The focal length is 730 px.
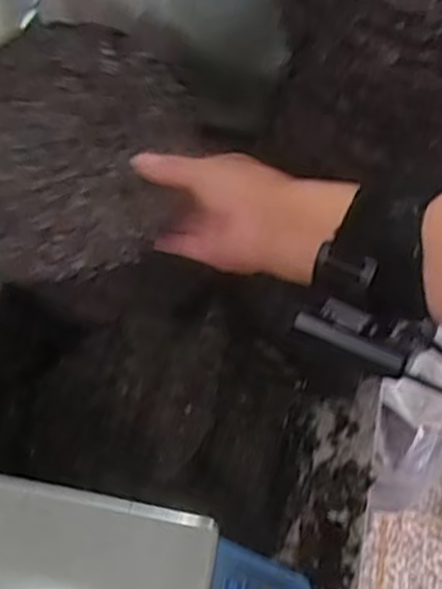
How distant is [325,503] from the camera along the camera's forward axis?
60.9 centimetres

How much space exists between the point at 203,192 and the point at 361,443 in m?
0.286

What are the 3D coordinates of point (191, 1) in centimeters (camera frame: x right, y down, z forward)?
(-2.4, -23.2, 59.5)

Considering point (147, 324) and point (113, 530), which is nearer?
point (113, 530)

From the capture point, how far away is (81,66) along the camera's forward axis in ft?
1.806

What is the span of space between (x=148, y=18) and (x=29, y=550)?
450 mm

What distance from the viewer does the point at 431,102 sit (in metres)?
0.453

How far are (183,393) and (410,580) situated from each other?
886 mm

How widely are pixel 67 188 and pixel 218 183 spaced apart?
11.9cm

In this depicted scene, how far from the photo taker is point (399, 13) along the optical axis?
0.430 metres

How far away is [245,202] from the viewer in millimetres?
459

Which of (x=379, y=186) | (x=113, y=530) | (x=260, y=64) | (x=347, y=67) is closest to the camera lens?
(x=113, y=530)

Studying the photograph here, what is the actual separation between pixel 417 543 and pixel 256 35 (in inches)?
38.30

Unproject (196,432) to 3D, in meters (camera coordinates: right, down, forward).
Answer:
(-0.018, 0.102, 0.538)

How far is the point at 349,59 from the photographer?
0.464 meters

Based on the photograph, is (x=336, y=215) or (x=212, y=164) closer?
(x=336, y=215)

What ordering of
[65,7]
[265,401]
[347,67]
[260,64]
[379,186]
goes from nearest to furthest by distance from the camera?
1. [347,67]
2. [379,186]
3. [265,401]
4. [260,64]
5. [65,7]

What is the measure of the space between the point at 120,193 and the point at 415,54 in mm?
213

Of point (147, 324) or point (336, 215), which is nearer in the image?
point (336, 215)

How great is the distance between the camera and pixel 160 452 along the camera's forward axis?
1.741 ft

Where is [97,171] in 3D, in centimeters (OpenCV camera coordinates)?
(-9.0, -8.9, 53.0)

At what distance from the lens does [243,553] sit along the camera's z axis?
0.435 m

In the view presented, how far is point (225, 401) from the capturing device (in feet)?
1.832
